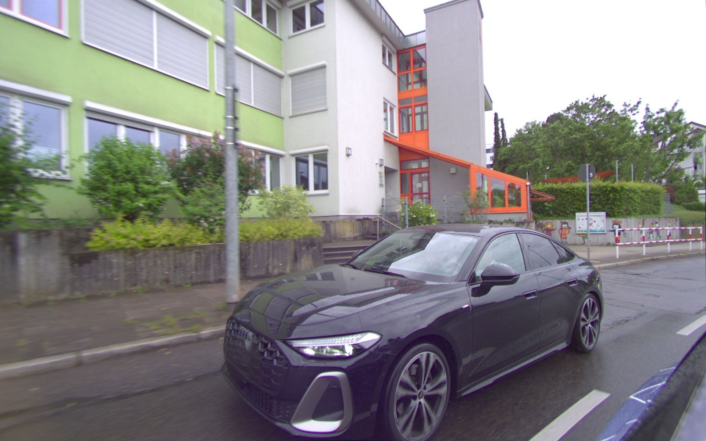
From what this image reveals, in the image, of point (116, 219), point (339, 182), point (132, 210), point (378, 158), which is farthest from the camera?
point (378, 158)

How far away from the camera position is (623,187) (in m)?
19.0

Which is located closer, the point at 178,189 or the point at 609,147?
the point at 178,189

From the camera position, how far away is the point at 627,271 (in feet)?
33.4

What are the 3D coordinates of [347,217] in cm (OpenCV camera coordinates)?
(-3, 3, 1458)

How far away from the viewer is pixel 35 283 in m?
5.72

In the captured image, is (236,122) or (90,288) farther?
(90,288)

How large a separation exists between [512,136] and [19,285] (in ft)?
192

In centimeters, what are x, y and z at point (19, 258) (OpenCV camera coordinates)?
(-506, 62, 562)

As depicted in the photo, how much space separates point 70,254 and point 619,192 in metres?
23.0

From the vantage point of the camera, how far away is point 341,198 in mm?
14190

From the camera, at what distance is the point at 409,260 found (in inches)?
182

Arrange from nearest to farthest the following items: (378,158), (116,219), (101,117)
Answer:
(116,219), (101,117), (378,158)

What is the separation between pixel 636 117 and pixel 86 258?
4968 centimetres

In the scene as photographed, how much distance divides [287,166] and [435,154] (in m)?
7.17

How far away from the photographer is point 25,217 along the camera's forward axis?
22.0ft

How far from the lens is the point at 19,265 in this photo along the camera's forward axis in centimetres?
561

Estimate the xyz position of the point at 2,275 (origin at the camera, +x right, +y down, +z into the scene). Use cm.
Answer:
(-519, 85, 547)

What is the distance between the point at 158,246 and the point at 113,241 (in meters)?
1.00

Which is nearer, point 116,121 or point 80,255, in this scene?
point 80,255

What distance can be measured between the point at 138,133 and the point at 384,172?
34.9 feet

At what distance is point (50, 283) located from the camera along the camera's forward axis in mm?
5847

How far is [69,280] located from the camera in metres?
6.00
